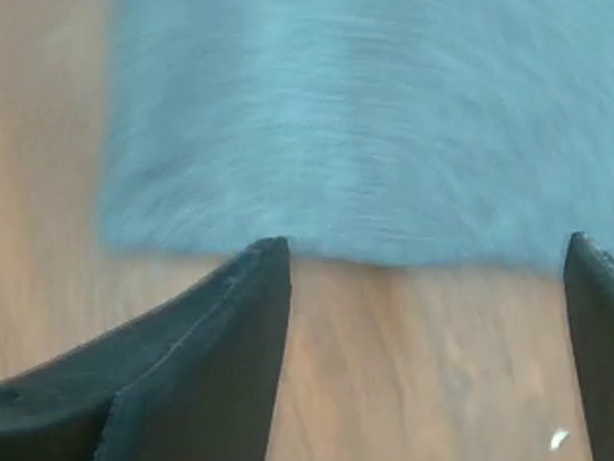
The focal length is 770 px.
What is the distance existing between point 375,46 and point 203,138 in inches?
3.01

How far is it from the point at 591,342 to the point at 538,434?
203 mm

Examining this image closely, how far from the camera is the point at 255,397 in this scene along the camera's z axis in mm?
121

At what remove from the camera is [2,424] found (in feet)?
0.227

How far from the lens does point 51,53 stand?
312mm

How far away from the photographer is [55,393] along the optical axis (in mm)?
83

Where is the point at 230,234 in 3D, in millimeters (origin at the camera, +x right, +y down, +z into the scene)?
(-28, 1, 305)

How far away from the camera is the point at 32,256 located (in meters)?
0.314

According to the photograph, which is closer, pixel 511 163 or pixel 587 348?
pixel 587 348

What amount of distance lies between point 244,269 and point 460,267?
0.630 feet

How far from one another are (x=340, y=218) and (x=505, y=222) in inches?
2.59

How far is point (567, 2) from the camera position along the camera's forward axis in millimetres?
302

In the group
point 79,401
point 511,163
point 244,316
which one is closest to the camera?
point 79,401

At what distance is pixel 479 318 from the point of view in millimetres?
307

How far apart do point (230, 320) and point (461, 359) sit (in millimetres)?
219

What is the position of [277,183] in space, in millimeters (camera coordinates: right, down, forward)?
(-11, -19, 305)

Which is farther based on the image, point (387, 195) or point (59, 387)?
point (387, 195)

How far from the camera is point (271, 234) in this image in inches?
12.00

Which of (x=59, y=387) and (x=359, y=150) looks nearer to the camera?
(x=59, y=387)

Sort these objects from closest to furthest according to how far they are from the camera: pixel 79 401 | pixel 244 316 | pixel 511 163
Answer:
pixel 79 401 → pixel 244 316 → pixel 511 163

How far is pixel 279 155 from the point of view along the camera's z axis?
30.5 cm

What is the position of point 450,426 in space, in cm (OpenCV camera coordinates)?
(5.7, 7.8, 30.9)

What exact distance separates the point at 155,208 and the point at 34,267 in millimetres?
51
